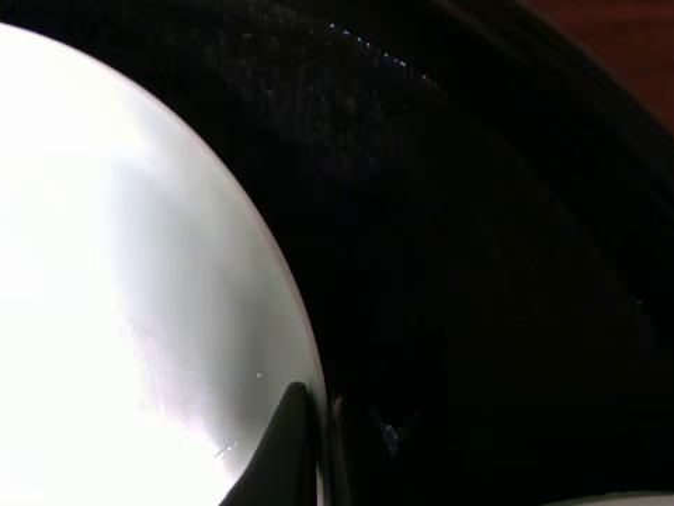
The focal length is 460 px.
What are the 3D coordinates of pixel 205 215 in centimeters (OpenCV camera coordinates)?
(-3.0, -0.9, 10.3)

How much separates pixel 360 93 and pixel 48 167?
0.075 meters

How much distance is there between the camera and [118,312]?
0.335 feet

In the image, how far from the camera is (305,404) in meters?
0.083

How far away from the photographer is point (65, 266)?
0.334 ft

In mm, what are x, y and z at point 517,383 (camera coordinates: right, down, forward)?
(43, 31, 111)

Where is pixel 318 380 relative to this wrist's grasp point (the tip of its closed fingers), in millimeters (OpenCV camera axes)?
(2, -6, 8)

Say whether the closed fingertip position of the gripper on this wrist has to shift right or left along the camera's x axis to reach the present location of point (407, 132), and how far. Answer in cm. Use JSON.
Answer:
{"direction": "right", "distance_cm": 2.3}

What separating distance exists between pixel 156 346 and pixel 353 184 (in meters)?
0.059

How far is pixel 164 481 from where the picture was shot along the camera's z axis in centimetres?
10.4

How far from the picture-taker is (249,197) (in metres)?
0.105

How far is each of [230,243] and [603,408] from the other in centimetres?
9.6

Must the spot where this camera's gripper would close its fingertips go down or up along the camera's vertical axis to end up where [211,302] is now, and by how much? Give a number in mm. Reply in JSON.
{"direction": "up", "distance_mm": 23}

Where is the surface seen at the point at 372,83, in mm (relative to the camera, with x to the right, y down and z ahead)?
(8, -41, 110)

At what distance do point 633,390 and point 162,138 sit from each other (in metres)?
0.125

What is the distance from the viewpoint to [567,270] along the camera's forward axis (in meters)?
0.111

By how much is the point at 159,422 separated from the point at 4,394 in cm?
3.8

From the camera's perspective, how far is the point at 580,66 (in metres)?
0.098

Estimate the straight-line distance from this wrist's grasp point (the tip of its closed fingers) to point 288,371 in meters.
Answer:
0.013

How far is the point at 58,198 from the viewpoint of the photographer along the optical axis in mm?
102

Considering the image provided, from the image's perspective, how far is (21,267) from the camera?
4.01 inches

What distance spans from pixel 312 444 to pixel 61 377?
68mm
